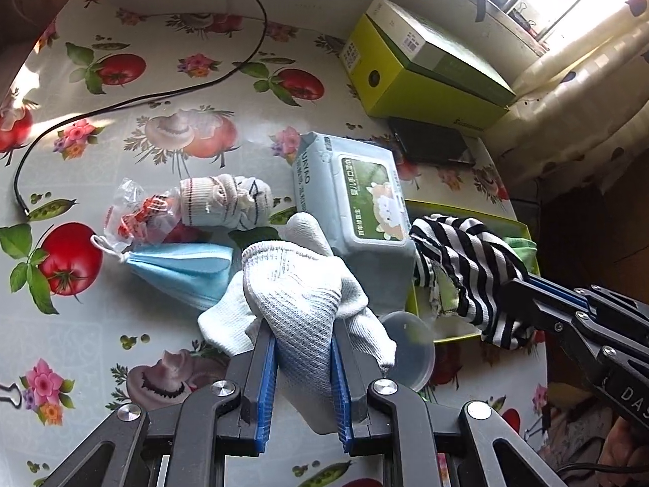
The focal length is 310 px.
Q: Which way should the wrist shift in the image, left or right, to go from hovering above the blue face mask to hovering above the white knit glove?
A: right
Q: In a copy of this image mirrored top-to-bottom, is the blue face mask to the left or right of the white knit glove?
A: left
Q: Which of the white knit glove or the rolled sock at (227, 202) survives longer if the picture is cropped downward from its top?
A: the white knit glove
Q: If a photographer sorted just the white knit glove and the blue face mask into near and far layers, would the white knit glove go in the foreground or the background?
A: the foreground
